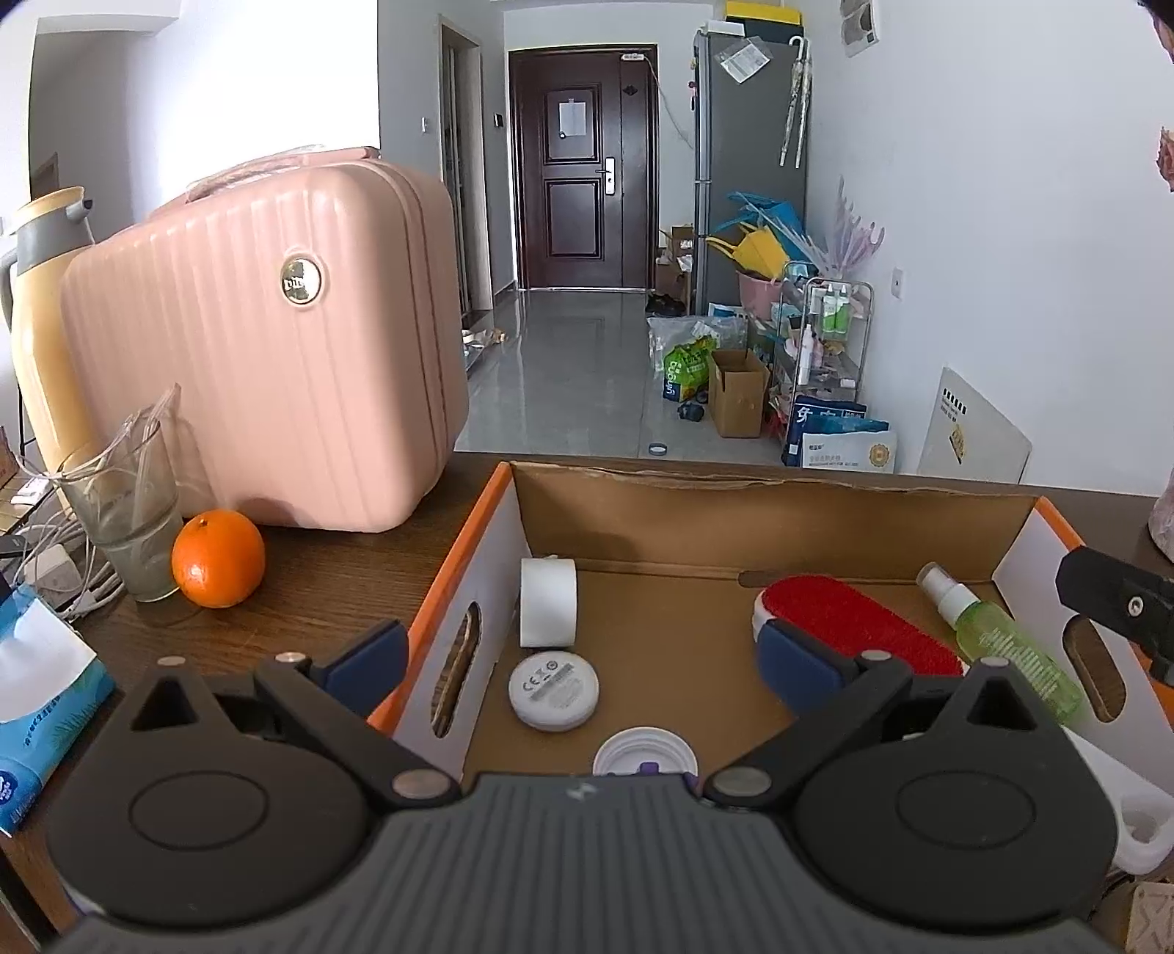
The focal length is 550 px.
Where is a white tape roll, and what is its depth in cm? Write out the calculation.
Position in the image: (548, 581)
Edge pixels: (548, 558), (548, 647)
Size in the image = 647 - 558 = 89 px
True size ≈ 4.3 cm
Distance = focal length * true size / size in the image = 550 * 4.3 / 89 = 26.6 cm
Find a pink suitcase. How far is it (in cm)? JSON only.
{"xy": [295, 293], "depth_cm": 24.8}
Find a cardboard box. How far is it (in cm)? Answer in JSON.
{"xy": [739, 379], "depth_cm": 199.3}
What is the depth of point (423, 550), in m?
0.34
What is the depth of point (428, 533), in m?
0.35
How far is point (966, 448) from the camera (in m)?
1.04
